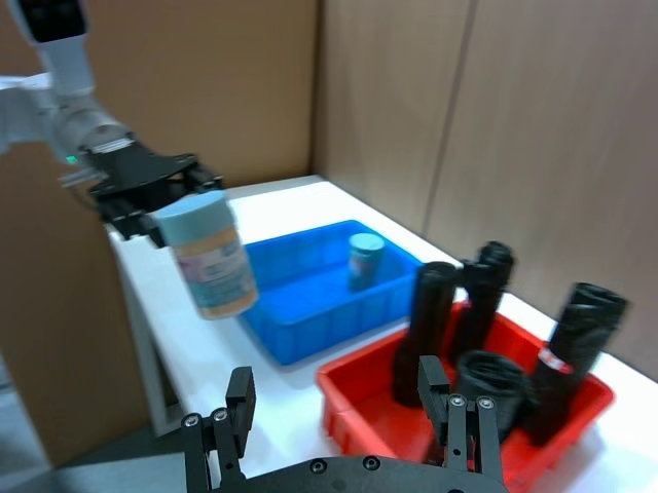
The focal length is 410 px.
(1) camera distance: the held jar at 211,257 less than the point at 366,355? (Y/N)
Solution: Y
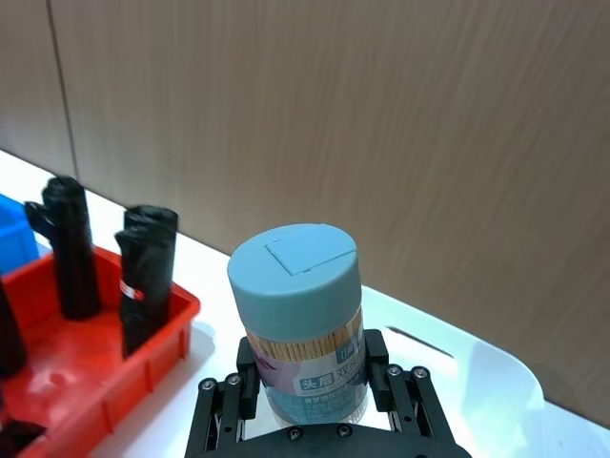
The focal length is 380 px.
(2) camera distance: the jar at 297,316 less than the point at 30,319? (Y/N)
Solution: Y
